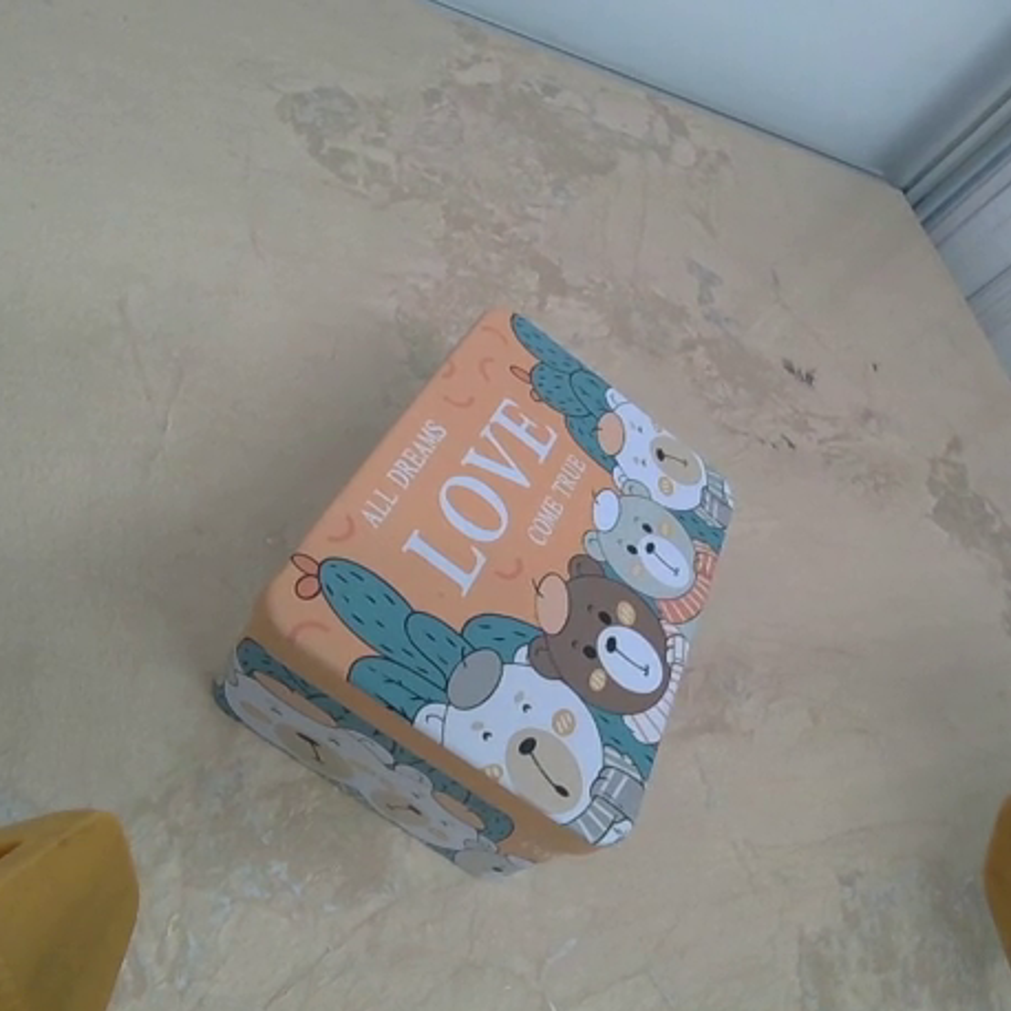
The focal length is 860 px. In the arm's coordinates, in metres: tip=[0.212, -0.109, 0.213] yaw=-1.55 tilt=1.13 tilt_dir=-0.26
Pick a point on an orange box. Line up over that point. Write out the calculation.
Orange box: at (466, 650)
Spot straight below the gripper: (176, 997)
Offset right in the image ≈ 0.049 m
Offset up in the image ≈ 0.089 m
Image right, in the arm's axes = (cos(yaw), sin(yaw)) = (cos(-1.55), sin(-1.55)) = (0.021, -1.000)
Image up, in the arm's axes = (-sin(yaw), cos(yaw)) = (1.000, 0.021)
Move = offset right · image right + offset up · image up = 0.049 · (0.021, -1.000) + 0.089 · (1.000, 0.021) = (0.090, -0.047) m
Target = tip + move = (0.212, -0.109) + (0.090, -0.047) = (0.302, -0.156) m
Distance to move = √(0.090² + (-0.047)²) = 0.102 m
Already lined up (within 0.02 m)? 0.102 ≥ 0.02, so no
